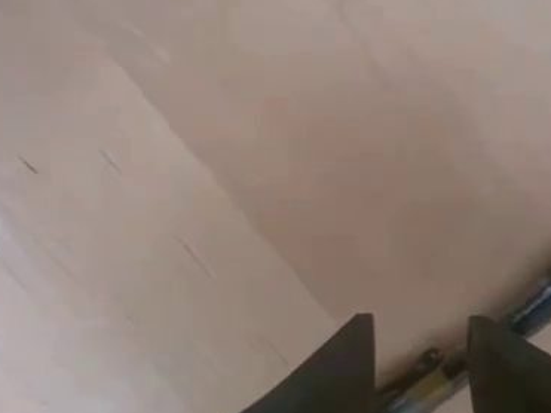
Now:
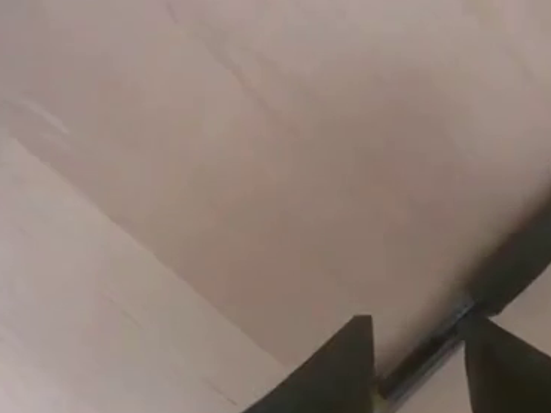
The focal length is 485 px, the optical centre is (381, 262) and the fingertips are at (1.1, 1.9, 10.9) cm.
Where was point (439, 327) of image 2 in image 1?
[522, 306]
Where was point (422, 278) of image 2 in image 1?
[508, 257]
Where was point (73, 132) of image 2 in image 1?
[176, 65]
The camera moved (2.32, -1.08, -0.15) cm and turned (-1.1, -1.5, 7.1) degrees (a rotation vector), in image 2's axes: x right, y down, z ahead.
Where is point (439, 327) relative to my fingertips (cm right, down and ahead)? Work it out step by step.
In image 1: (522, 306)
Lens distortion: small
Corrected for the turn = (522, 306) rotated by (1.1, 1.5, -7.1) degrees = (539, 278)
Disparity in x = 539 - 439 = 100 px
Pixels from centre = 539 - 381 = 158 px
Depth = (focal length · move right - pixels from centre · move ahead) / disparity = (485 · 2.32 - 158 · (-0.15)) / 100 = (1125.2 - (-23.7)) / 100 = 1148.9 / 100 = 11.5 cm
Right of the camera = (x - centre x) · depth / focal length = (439 - 381) · 11.5 / 485 = 1.4 cm
Down from the camera = (y - centre y) · depth / focal length = (327 - 262) · 11.5 / 485 = 1.5 cm
Offset = (right, down, depth) - fingertips = (1.4, 1.5, 11.5) - (1.1, 1.9, 10.9) = (0.3, -0.4, 0.6) cm
Between the fingers? maybe
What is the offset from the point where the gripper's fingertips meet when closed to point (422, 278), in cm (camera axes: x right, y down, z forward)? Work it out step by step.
In image 1: (508, 257)
Lens distortion: small
Corrected for the turn = (508, 257) rotated by (1.1, 1.5, -7.1) degrees = (520, 231)
Disparity in x = 520 - 422 = 98 px
Pixels from centre = 520 - 381 = 139 px
Depth = (focal length · move right - pixels from centre · move ahead) / disparity = (485 · 2.32 - 139 · (-0.15)) / 98 = (1125.2 - (-20.85)) / 98 = 1146.05 / 98 = 11.7 cm
Right of the camera = (x - centre x) · depth / focal length = (422 - 381) · 11.7 / 485 = 1.0 cm
Down from the camera = (y - centre y) · depth / focal length = (278 - 262) · 11.7 / 485 = 0.4 cm
Offset = (right, down, depth) - fingertips = (1.0, 0.4, 11.7) - (1.1, 1.9, 10.9) = (-0.1, -1.5, 0.8) cm
Between the fingers? maybe
